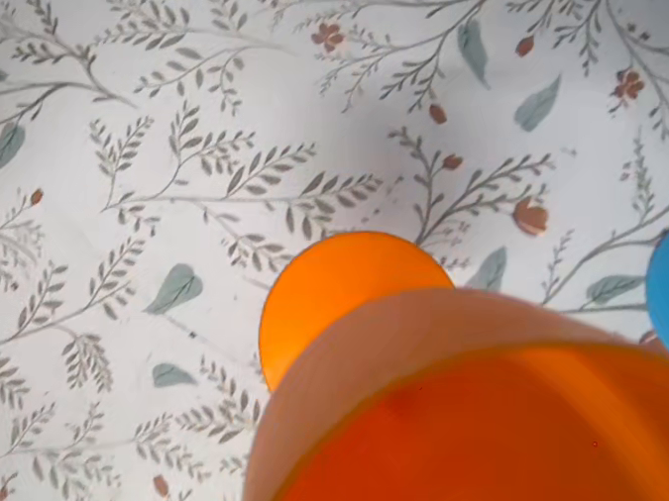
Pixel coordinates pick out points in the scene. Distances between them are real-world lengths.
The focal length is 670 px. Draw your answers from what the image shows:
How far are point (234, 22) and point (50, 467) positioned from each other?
23.1cm

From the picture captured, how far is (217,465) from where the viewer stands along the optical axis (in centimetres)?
32.6

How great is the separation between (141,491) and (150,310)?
0.081 metres

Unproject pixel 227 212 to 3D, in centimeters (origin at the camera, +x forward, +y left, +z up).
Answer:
(33.1, 5.6, 1.9)

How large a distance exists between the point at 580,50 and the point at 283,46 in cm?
14.3

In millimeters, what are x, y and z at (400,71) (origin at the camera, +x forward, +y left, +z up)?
(334, -31, 85)

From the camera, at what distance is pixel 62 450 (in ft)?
1.072

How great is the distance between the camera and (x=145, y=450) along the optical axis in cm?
32.6

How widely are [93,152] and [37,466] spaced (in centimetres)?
15.1

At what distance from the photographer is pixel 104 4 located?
33.7 centimetres

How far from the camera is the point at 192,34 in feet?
1.102

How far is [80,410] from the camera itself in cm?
32.7

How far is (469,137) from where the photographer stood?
1.089ft

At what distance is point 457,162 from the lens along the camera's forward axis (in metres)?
0.332

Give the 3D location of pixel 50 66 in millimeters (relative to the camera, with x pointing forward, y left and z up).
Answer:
(336, 155, 93)

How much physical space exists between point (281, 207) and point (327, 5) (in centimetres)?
10.1

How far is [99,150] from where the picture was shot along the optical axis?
1.095 ft

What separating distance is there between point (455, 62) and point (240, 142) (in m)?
0.113
